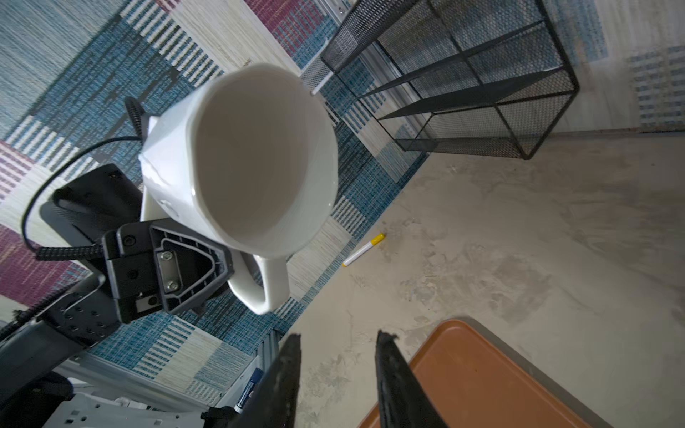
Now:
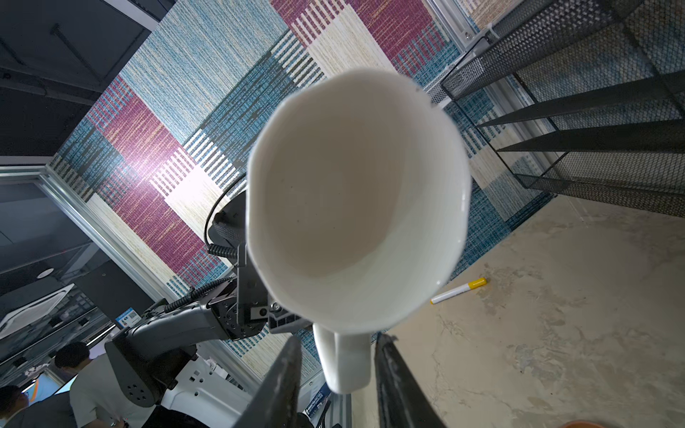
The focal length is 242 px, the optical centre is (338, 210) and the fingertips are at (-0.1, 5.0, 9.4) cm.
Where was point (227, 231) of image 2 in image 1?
[75, 215]
